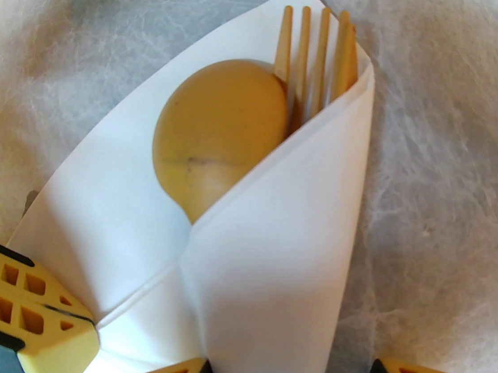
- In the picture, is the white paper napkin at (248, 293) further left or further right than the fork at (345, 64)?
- left
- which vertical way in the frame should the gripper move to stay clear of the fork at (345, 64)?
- down
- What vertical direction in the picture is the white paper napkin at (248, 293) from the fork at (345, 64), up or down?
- down
